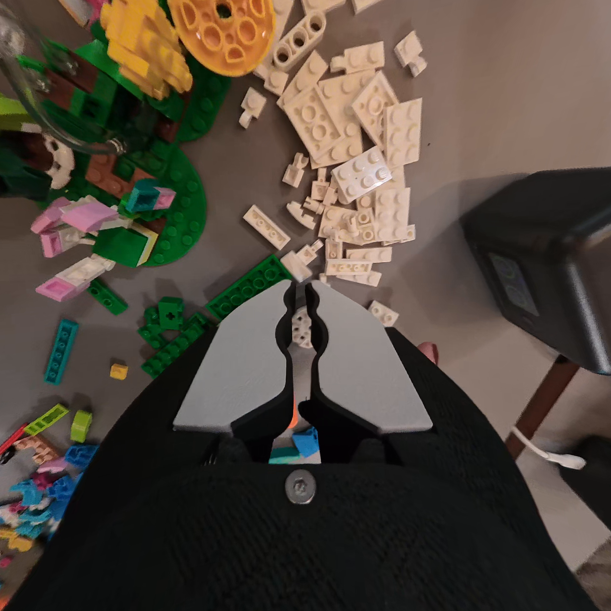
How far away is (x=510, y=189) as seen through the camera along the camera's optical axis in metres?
0.128

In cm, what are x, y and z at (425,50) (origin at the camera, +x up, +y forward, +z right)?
(10.6, 11.1, 5.0)

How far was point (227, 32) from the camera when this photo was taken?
3.39 inches

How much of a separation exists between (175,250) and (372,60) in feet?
0.394

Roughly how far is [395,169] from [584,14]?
9.2 centimetres

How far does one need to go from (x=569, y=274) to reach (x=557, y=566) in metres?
0.087

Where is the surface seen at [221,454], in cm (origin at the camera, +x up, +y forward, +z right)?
(-3.2, 5.9, -1.8)

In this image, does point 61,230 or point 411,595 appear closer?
point 411,595

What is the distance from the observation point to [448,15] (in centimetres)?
10.6

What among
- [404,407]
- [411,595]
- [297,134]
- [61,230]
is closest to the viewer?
[411,595]

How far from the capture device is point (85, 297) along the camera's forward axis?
146 millimetres

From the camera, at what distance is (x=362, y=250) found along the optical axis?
0.141 m

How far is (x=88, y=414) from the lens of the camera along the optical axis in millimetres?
171

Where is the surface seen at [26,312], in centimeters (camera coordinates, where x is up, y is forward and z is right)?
(-0.4, 14.7, -15.5)

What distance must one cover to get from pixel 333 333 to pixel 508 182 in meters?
0.124

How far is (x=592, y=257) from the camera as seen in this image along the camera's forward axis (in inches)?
3.47

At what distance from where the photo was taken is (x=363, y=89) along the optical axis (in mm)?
107

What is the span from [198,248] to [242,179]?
1.66 inches

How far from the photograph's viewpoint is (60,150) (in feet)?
0.330

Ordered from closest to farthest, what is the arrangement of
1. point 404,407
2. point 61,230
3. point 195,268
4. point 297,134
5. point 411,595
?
point 411,595 → point 404,407 → point 61,230 → point 297,134 → point 195,268

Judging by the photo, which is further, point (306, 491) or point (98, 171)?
point (98, 171)

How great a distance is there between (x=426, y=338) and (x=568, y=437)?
0.161 m
